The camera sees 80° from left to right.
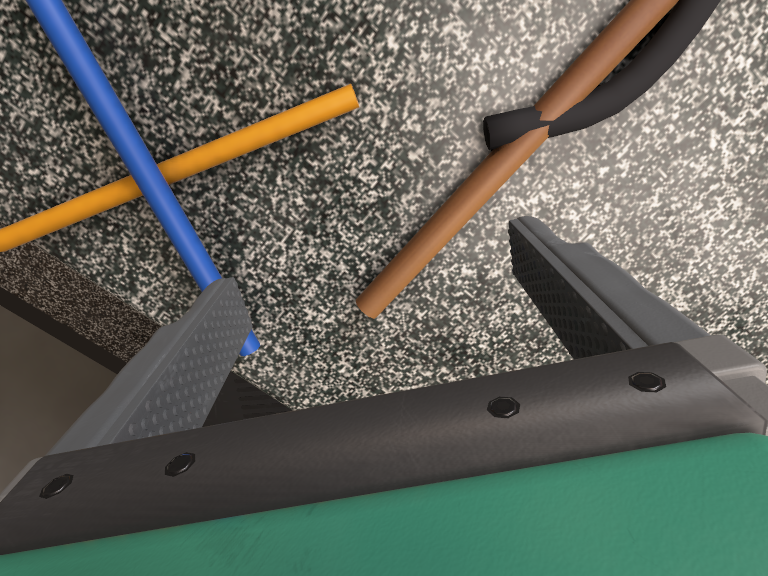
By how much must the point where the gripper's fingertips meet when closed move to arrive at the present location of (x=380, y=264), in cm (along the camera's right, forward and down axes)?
(0.1, 13.9, -1.2)

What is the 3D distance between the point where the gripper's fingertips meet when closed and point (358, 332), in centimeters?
16.6

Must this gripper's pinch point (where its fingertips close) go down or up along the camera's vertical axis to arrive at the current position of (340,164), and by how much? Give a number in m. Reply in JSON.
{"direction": "up", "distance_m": 0.075}

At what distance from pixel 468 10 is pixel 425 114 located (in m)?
0.060

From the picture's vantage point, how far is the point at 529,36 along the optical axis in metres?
0.267

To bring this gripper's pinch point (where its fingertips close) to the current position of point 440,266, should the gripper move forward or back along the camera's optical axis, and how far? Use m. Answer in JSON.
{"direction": "forward", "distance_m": 0.140}

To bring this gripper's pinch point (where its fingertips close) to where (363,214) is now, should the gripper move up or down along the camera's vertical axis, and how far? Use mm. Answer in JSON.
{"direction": "up", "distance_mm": 45}

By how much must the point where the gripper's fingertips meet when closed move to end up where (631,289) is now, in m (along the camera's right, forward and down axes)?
(0.064, -0.075, 0.005)

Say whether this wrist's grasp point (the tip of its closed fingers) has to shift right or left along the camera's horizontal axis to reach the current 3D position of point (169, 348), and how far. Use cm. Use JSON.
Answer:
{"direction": "left", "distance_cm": 5.9}

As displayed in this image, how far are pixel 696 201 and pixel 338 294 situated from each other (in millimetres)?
254

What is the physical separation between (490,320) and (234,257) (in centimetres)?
19.2

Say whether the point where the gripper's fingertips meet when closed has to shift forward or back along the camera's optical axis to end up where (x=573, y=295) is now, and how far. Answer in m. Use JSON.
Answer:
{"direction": "back", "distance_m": 0.069}

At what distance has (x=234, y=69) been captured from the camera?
10.75 inches

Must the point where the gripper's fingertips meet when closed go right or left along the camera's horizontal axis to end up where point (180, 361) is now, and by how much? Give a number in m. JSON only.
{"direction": "left", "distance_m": 0.055}

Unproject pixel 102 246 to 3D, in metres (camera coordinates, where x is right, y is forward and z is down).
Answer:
(-0.196, 0.317, -0.029)

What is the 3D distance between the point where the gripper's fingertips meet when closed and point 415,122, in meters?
0.143

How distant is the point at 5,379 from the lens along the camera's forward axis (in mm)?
1007

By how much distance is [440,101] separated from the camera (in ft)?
0.923

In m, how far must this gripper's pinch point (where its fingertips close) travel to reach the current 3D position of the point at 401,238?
0.135

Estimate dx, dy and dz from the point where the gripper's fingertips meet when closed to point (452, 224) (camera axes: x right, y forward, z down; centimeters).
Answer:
(4.8, 10.7, -3.6)
